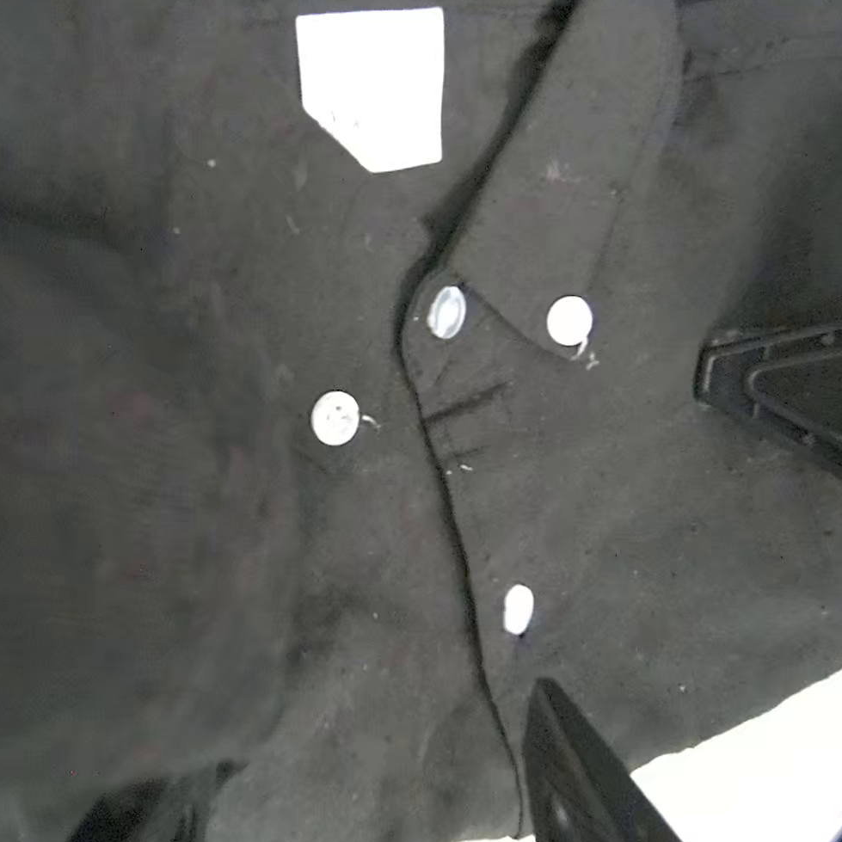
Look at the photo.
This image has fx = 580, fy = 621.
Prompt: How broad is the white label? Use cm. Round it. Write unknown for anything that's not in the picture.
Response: approx. 3cm

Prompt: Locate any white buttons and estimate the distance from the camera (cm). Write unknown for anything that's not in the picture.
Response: (334, 418), 13cm

